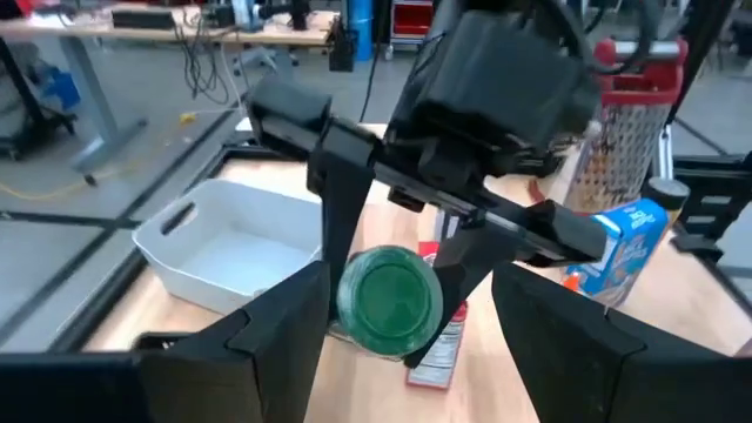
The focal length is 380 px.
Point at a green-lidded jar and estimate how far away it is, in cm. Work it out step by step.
Pixel: (390, 301)
Opposite edges: (390, 246), (390, 355)
Span in pixels = 355 - 246 = 109 px
Actual span ~ 4.4 cm
Distance from the camera = focal length * actual span / span in pixels = 380 * 4.4 / 109 = 15.3 cm
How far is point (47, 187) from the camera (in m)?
2.083
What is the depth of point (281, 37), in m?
1.795
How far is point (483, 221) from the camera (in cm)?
18.0
